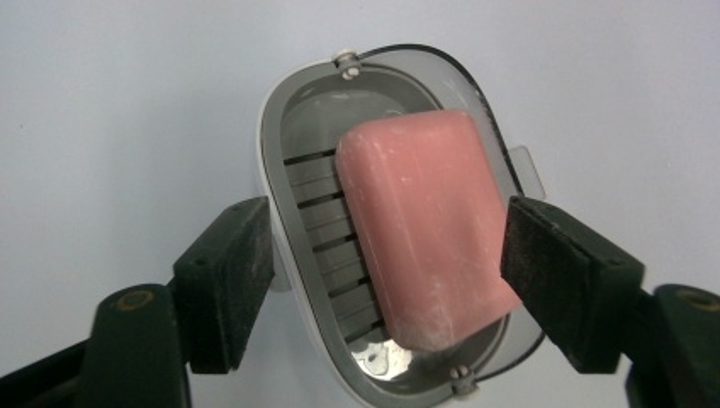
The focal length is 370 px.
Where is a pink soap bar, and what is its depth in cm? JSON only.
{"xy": [427, 206], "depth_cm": 11.9}
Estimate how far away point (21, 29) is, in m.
0.187
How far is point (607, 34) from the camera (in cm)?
19.7
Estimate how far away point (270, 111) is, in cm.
12.3
